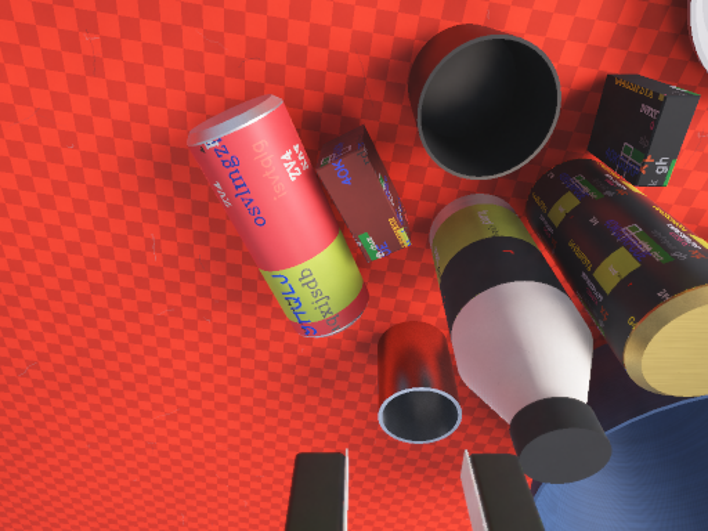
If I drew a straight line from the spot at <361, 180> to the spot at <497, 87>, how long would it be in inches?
3.5 inches
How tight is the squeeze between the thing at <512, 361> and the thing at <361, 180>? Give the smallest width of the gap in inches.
0.7 inches
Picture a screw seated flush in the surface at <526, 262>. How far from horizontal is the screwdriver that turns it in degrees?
0 degrees
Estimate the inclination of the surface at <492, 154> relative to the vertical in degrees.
0 degrees
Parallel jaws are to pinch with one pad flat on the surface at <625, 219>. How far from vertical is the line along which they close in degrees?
90 degrees
